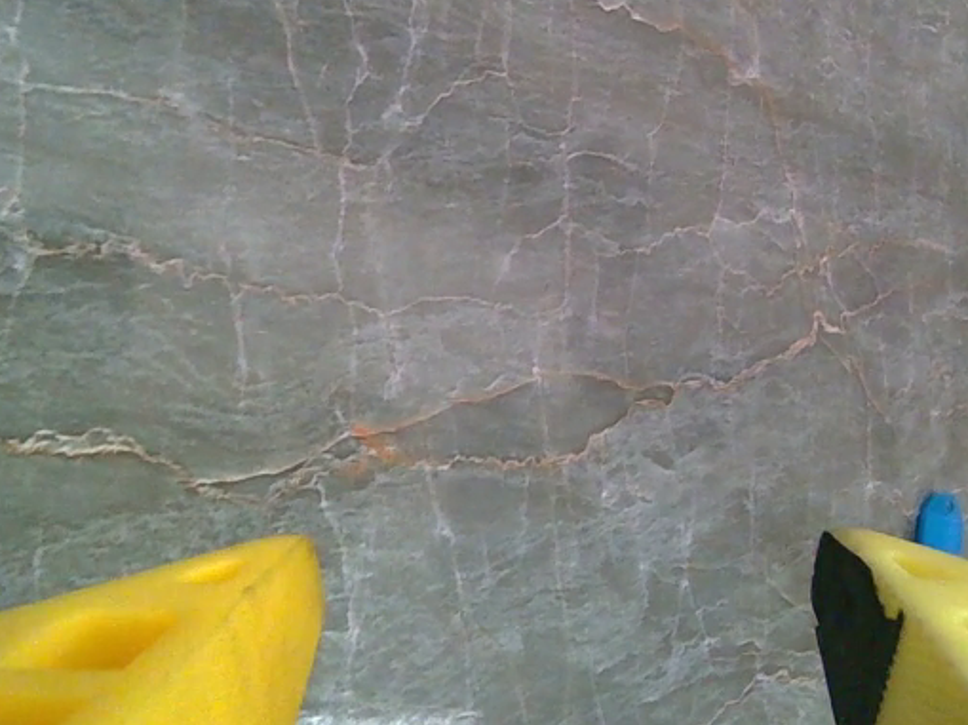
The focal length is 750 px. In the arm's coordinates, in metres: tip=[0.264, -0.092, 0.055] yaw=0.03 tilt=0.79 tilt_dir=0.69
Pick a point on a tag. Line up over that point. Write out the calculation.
Tag: at (938, 520)
Where the gripper would land: (405, 495)
Error right in the image ≈ 0.174 m
Error up in the image ≈ -0.038 m
Image right, in the arm's axes = (cos(yaw), sin(yaw)) = (cos(0.03), sin(0.03)) = (1.000, 0.030)
Image up, in the arm's axes = (-sin(yaw), cos(yaw)) = (-0.030, 1.000)
Move = error right · image right + error up · image up = 0.174 · (1.000, 0.030) + (-0.038) · (-0.030, 1.000) = (0.175, -0.033) m
New position = tip + move = (0.264, -0.092) + (0.175, -0.033) = (0.439, -0.125) m
Distance to move = √(0.175² + (-0.033)²) = 0.178 m
Lined up already (within 0.02 m)? 0.178 ≥ 0.02, so no
